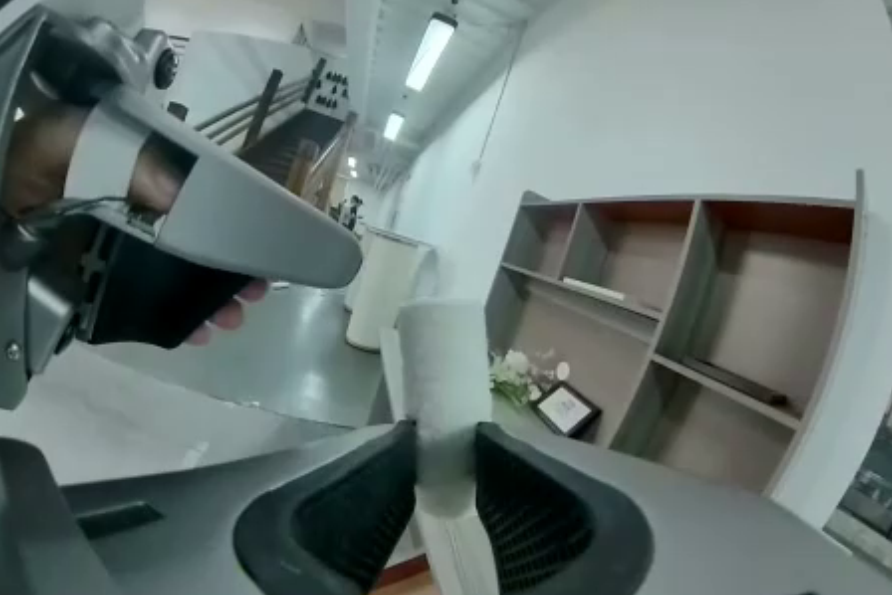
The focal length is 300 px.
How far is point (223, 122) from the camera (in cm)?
284.7
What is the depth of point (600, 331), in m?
0.69
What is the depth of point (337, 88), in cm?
563.5
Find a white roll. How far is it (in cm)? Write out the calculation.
Location: (443, 333)
Opposite edges: (407, 411), (490, 404)
Size in the image = √((490 − 407)² + (411 − 404)²) = 83 px
Real size ≈ 3.3 cm
Distance = focal length × real size ÷ size in the image = 300 × 3.3 ÷ 83 = 11.9 cm
